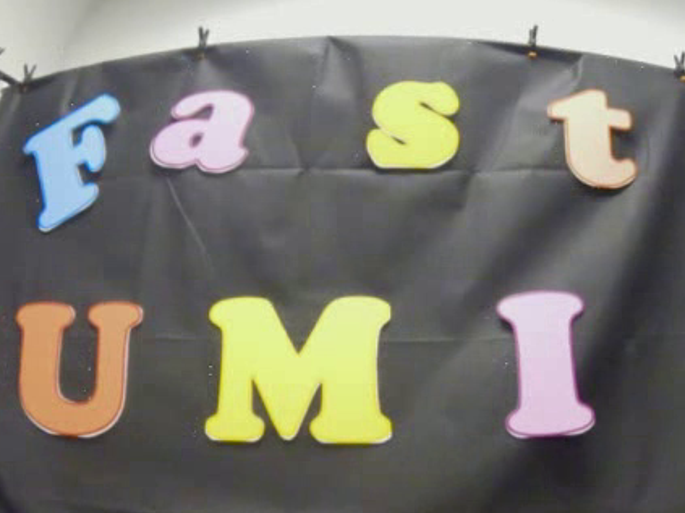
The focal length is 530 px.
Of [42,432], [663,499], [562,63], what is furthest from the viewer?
[562,63]

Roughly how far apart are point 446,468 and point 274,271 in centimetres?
53.1

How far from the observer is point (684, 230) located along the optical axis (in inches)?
36.62

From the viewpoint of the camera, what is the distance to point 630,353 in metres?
0.872

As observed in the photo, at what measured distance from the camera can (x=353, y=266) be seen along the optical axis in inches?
39.64

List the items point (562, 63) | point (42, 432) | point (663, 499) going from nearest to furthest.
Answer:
point (663, 499) → point (42, 432) → point (562, 63)

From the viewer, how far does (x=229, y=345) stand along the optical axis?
38.63 inches

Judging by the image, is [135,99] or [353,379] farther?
[135,99]

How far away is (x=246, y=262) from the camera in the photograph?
3.396ft

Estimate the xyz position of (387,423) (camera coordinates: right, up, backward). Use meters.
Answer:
(0.075, -0.336, -0.888)

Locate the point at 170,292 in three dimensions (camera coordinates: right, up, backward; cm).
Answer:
(-35.3, -6.7, -102.7)

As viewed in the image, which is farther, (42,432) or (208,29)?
(208,29)

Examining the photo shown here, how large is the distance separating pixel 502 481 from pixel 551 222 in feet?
1.896

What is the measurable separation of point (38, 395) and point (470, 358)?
92.4 centimetres

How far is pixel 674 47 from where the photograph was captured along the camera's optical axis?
1.142 m

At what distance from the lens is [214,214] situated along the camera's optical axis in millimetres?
1077

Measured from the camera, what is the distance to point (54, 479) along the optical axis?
0.884m

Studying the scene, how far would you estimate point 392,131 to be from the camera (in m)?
1.095

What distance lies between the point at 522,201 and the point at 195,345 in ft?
2.349

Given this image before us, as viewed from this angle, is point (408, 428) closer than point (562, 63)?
Yes

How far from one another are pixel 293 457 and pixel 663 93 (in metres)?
1.270

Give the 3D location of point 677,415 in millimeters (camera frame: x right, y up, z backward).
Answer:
(628, -325, -793)

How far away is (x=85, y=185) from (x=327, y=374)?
775mm
